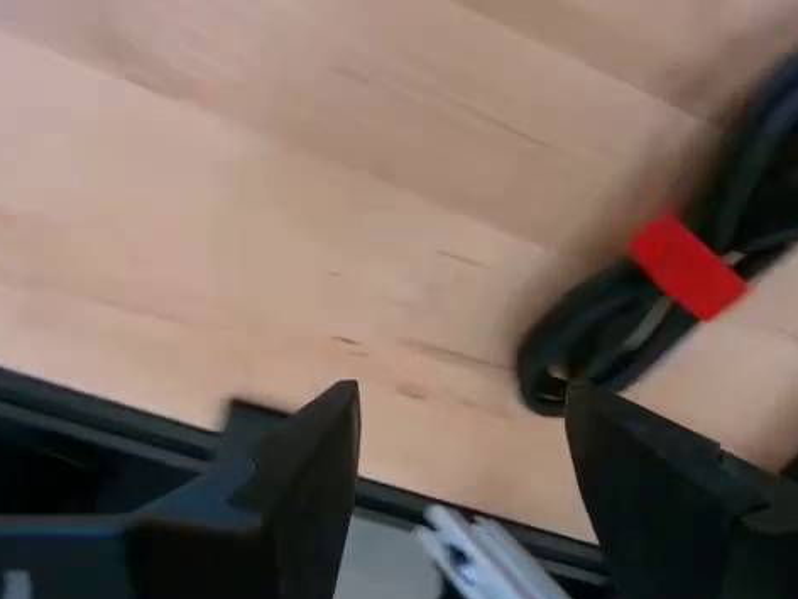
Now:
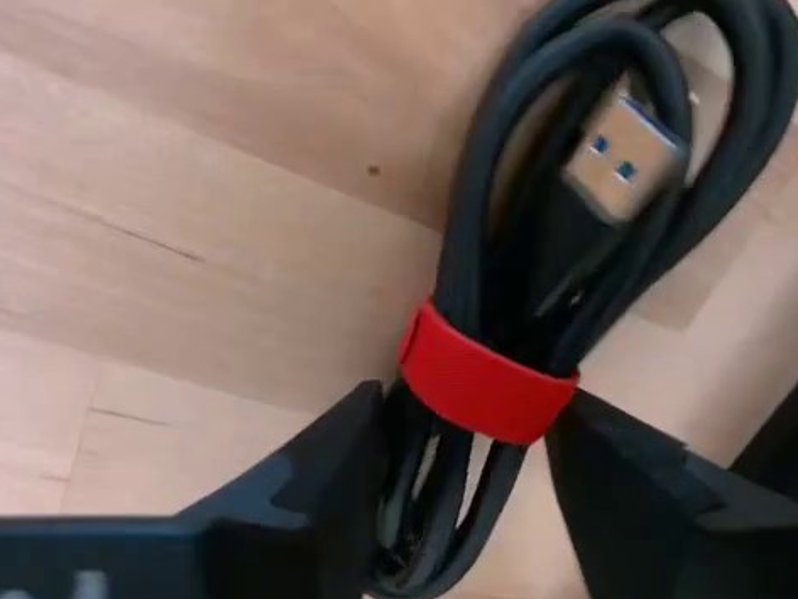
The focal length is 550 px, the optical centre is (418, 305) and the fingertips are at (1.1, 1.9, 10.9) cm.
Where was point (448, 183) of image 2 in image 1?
[727, 92]
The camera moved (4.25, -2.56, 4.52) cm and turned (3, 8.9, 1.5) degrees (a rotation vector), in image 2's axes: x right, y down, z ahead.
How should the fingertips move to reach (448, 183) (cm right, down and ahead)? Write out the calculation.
In image 1: (727, 92)
Lens distortion: small
Corrected for the turn = (727, 92) rotated by (-3, -8.9, -1.5) degrees = (614, 132)
Parallax in x = 614 - 448 = 166 px
Pixels from centre = 614 - 418 = 196 px
Depth = (focal length * move right - pixels from centre * move ahead) / parallax = (550 * 4.25 - 196 * 4.52) / 166 = (2337.5 - 885.92) / 166 = 1451.58 / 166 = 8.7 cm
Right of the camera = (x - centre x) * depth / focal length = (448 - 418) * 8.7 / 550 = 0.5 cm
Down from the camera = (y - centre y) * depth / focal length = (183 - 305) * 8.7 / 550 = -1.9 cm
From the fingertips = (right, down, depth) - fingertips = (0.5, -1.9, 8.7) - (1.1, 1.9, 10.9) = (-0.6, -3.8, -2.2) cm
Between the fingers? no
